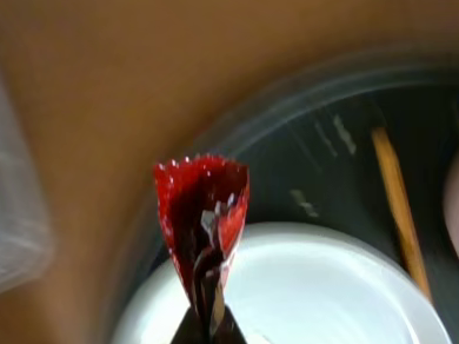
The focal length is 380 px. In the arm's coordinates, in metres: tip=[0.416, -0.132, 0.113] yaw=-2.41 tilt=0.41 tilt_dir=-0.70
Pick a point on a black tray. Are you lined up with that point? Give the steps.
Black tray: at (436, 99)
Going straight down, the gripper lands at: (223, 239)
Error right in the picture ~ 0.114 m
Error up in the picture ~ 0.079 m
Picture right, in the arm's axes = (cos(yaw), sin(yaw)) = (cos(-2.41), sin(-2.41)) = (-0.744, -0.668)
Picture up, in the arm's axes = (-sin(yaw), cos(yaw)) = (0.668, -0.744)
Move = error right * picture right + error up * picture up = 0.114 * (-0.744, -0.668) + 0.079 * (0.668, -0.744) = (-0.032, -0.135) m
Target = tip + move = (0.416, -0.132) + (-0.032, -0.135) = (0.384, -0.267) m
Length of the move = sqrt((-0.032)**2 + (-0.135)**2) = 0.139 m
Lined up (within 0.02 m)? 0.139 >= 0.02, so no
